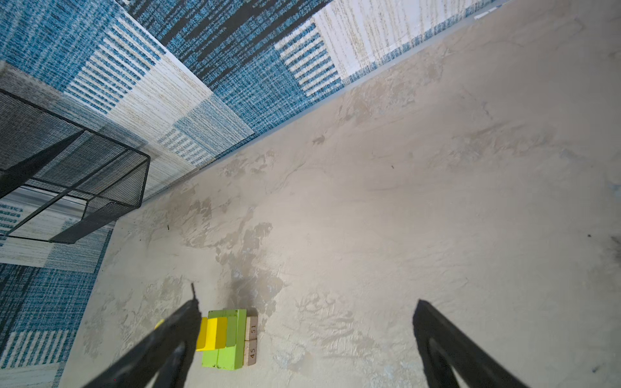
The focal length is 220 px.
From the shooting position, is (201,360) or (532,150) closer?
(532,150)

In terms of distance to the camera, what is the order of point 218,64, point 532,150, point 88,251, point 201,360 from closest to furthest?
point 532,150 → point 201,360 → point 218,64 → point 88,251

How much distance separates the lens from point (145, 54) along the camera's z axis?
1.130 feet

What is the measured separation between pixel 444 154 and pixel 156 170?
63.4 cm

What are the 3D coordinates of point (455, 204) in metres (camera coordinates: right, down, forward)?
(0.154, 0.013, 0.226)

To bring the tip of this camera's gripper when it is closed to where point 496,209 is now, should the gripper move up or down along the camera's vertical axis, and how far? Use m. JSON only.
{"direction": "up", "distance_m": 0.034}

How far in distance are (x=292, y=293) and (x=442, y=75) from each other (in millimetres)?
331

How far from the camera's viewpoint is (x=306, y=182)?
0.342 metres

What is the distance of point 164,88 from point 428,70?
432mm

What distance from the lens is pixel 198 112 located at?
437mm

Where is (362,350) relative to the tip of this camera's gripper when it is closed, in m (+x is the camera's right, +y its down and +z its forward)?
(0.057, 0.101, 0.127)

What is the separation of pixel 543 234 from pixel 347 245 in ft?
0.574

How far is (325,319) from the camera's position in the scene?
25.1 centimetres

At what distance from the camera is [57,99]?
39.5 cm

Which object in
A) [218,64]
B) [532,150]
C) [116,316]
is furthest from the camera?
[116,316]

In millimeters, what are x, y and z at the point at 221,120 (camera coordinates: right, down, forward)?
(-178, -138, 455)

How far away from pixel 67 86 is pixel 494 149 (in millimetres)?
638

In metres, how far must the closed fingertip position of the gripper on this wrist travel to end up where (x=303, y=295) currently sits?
0.195

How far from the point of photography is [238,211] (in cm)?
40.1

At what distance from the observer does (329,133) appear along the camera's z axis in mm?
355

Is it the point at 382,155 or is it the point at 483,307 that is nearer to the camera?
the point at 483,307

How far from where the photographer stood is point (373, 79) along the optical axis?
0.349 meters

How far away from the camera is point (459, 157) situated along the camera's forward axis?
9.46 inches

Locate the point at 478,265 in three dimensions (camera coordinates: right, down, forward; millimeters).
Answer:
(157, 63, 199)

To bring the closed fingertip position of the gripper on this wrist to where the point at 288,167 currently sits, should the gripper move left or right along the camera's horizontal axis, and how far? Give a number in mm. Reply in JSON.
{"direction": "left", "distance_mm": 31}

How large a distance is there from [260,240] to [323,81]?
28.5 cm

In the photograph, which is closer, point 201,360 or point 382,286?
point 382,286
